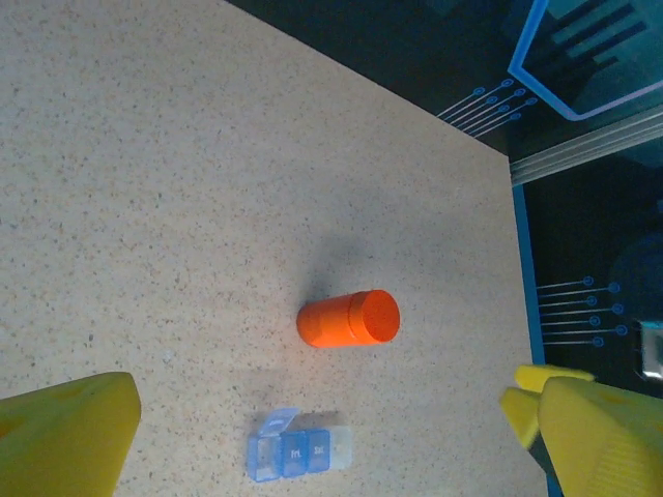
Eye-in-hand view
A grasp on the bottle seen at 349,318 requires a jaw opening of about 5 centimeters.
The box seen at 298,449 and the bottle seen at 349,318 sit about 14 centimeters from each other.
From where the picture was taken, the box seen at 298,449 is about 40 centimeters away.
In this image, the depth of the bottle seen at 349,318 is roughly 38 centimeters.
